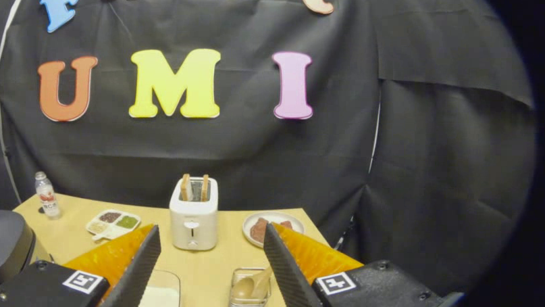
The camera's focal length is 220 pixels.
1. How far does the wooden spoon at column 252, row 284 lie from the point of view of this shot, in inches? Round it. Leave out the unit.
13
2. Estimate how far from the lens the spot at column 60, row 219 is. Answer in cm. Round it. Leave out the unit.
43
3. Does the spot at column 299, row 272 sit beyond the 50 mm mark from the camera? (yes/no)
yes
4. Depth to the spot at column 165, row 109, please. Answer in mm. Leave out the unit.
704
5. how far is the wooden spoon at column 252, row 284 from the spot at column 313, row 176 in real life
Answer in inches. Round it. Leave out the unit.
25
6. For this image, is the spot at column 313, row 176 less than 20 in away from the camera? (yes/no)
no
